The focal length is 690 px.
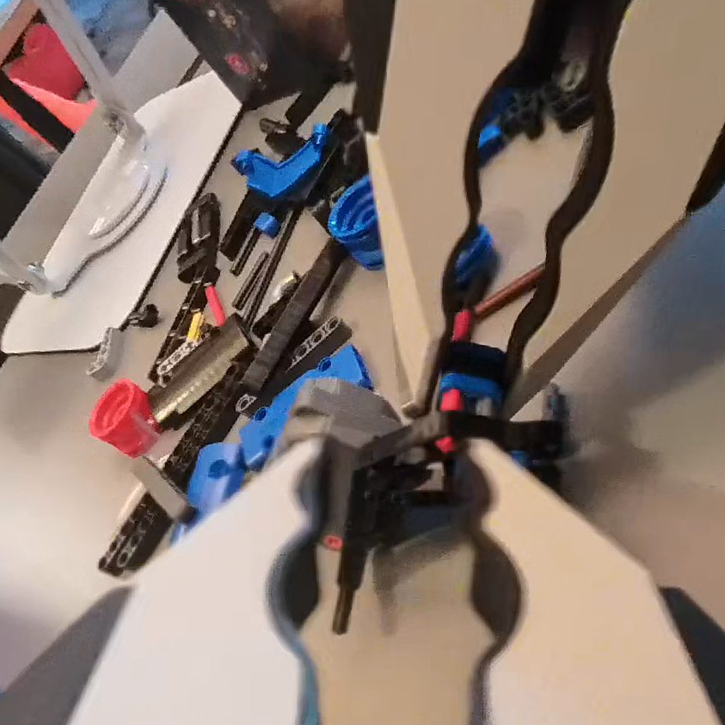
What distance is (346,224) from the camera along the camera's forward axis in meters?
0.299

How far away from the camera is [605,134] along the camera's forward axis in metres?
0.147

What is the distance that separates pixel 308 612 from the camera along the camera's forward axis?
0.102 metres

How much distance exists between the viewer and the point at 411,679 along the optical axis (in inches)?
6.87

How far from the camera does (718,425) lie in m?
0.168
